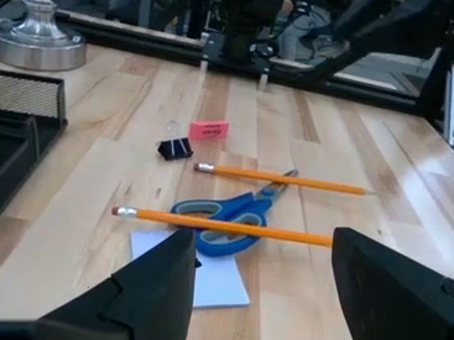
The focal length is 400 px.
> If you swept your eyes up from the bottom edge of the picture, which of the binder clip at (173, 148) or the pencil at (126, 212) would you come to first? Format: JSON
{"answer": "the pencil"}
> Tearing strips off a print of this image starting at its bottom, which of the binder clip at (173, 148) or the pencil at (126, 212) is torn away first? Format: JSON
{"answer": "the pencil"}
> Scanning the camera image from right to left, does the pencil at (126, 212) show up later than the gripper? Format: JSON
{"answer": "yes"}
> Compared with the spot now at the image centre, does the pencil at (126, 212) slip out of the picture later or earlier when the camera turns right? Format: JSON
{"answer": "earlier"}
